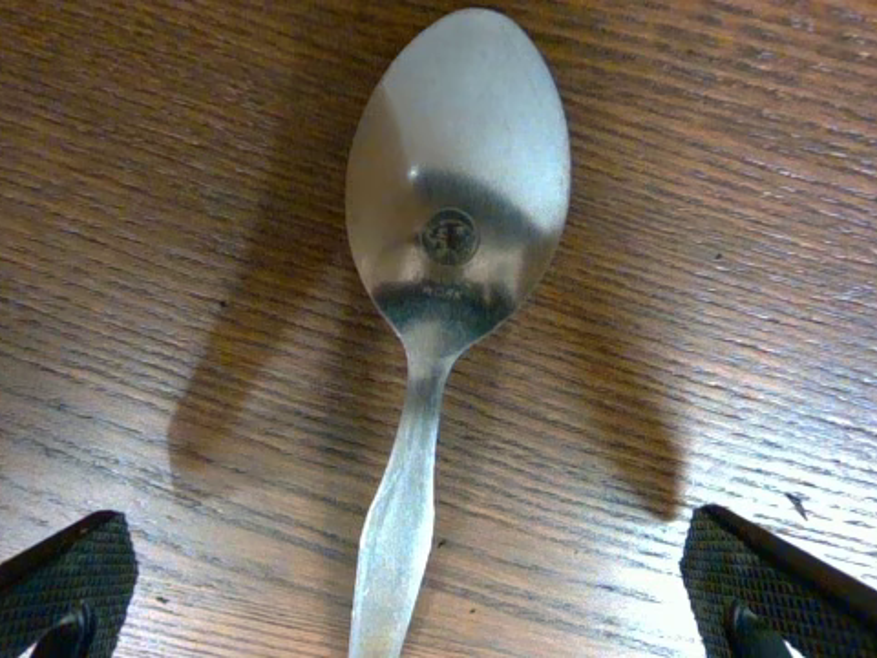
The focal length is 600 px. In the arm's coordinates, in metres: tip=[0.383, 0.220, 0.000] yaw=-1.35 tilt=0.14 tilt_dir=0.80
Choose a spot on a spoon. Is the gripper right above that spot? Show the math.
Spoon: at (457, 170)
Going straight down, the gripper lands at: (407, 540)
Error right in the picture ≈ 0.007 m
Error up in the picture ≈ 0.058 m
Picture right, in the arm's axes = (cos(yaw), sin(yaw)) = (cos(-1.35), sin(-1.35)) = (0.219, -0.976)
Picture up, in the arm's axes = (-sin(yaw), cos(yaw)) = (0.976, 0.219)
Move = error right × picture right + error up × picture up = 0.007 × (0.219, -0.976) + 0.058 × (0.976, 0.219) = (0.058, 0.006) m
Target = tip + move = (0.383, 0.220) + (0.058, 0.006) = (0.441, 0.226) m
Length of the move = √(0.058² + 0.006²) = 0.058 m
Lined up (within 0.02 m)? 0.058 ≥ 0.02, so no
